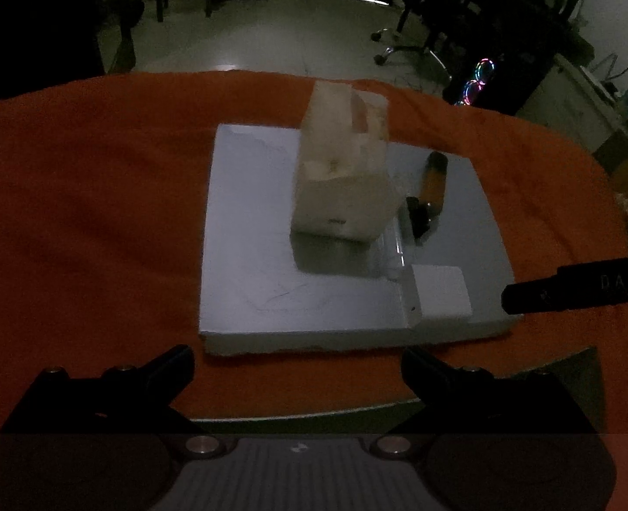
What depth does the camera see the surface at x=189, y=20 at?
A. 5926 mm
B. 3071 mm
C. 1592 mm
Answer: C
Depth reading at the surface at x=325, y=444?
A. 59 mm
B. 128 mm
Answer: A
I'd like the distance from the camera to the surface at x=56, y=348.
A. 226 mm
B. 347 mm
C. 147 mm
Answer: A
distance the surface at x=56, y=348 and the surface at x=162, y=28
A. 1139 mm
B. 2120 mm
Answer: B
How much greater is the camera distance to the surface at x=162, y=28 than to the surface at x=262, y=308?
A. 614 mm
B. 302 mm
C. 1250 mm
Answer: C
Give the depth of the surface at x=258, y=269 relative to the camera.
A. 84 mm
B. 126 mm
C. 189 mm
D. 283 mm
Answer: D
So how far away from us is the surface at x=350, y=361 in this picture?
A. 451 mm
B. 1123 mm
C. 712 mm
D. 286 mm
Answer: D
